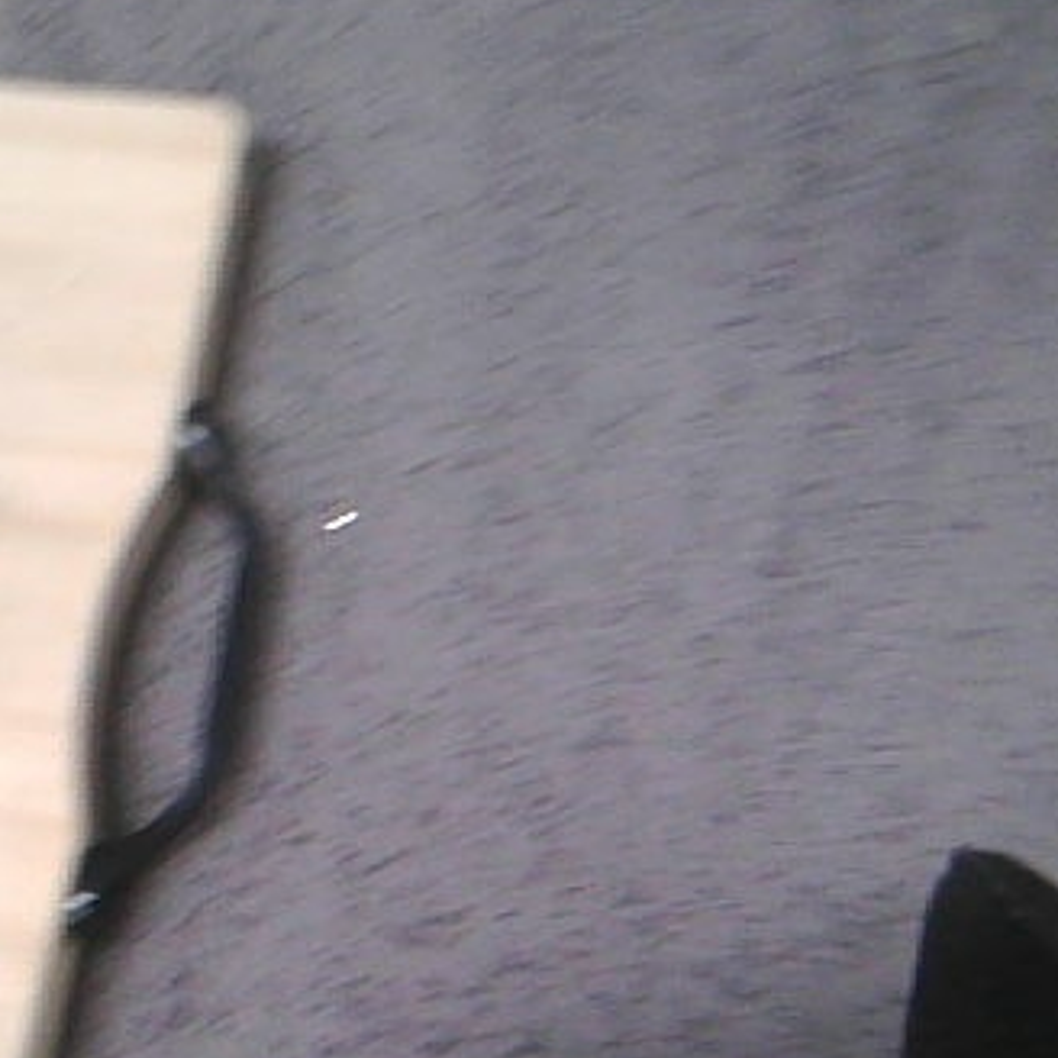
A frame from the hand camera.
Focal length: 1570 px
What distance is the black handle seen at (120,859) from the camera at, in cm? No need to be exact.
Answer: I'd estimate 29 centimeters.
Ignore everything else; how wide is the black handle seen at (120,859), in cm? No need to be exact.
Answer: I'd say 3 centimeters.
